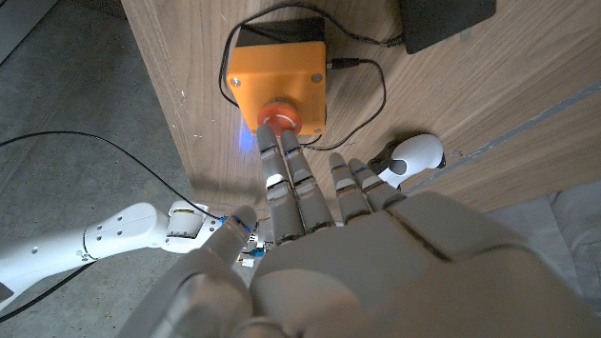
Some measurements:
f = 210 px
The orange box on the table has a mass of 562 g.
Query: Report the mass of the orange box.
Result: The orange box has a mass of 562 g.
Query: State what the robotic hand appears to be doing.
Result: Pressing a red button.
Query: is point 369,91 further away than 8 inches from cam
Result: yes
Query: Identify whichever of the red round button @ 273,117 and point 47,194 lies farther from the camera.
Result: point 47,194
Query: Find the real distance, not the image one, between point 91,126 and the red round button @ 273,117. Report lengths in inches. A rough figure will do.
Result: 41 inches
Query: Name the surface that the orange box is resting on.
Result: A wooden tabletop.
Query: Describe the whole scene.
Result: A grey robotic hand reaches over a wood-grain table toward an orange box with a round red button on it. Black cables run around the box, and a dark flat object sits near the top edge. White robot arm parts are visible to the left and right, with a grey floor beyond the table.
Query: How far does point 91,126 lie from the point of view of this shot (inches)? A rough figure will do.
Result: 33 inches
